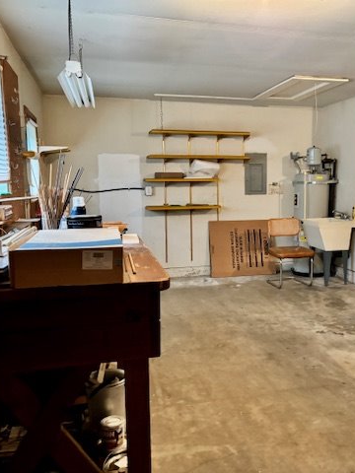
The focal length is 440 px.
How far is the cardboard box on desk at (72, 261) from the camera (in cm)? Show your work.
Opposite edges: (8, 260), (123, 254)
Real span ~ 34.1 cm
Span in pixels = sqrt((123 - 8)**2 + (260 - 254)**2) = 115 px
Depth = focal length * real span / span in pixels = 440 * 34.1 / 115 = 130.5 cm
